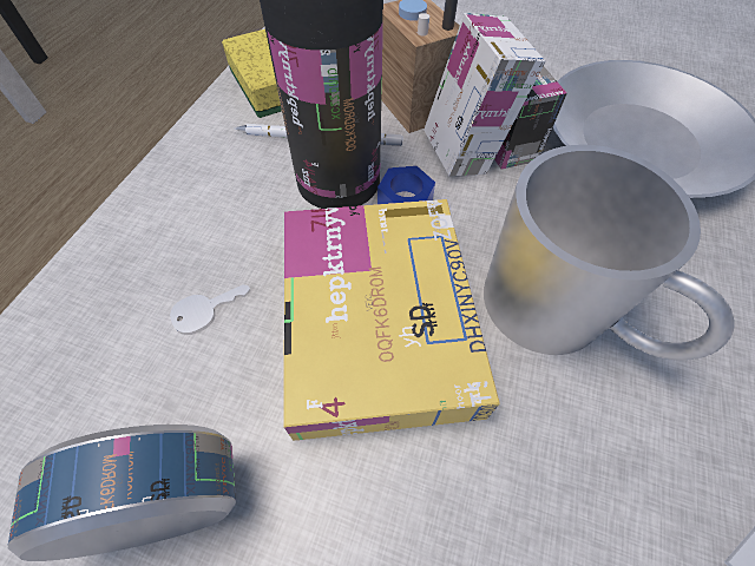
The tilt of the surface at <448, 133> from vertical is 12 degrees.
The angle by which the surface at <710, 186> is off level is 32 degrees.
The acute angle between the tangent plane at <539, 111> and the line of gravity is 0 degrees.
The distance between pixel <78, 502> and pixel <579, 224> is 0.296 m.
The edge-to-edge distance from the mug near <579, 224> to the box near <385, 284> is 0.016 m.
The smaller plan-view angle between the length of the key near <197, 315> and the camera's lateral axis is 31 degrees.
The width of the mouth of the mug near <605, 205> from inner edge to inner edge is 0.080 m.
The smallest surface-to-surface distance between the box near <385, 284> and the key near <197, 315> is 0.028 m.
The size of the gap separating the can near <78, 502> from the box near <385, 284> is 0.026 m.
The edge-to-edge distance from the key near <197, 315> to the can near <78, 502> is 0.080 m.
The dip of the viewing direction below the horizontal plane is 58 degrees.
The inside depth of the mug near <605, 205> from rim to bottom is 0.093 m.
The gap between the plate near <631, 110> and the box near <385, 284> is 0.119 m.
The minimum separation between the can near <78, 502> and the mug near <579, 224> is 0.169 m.
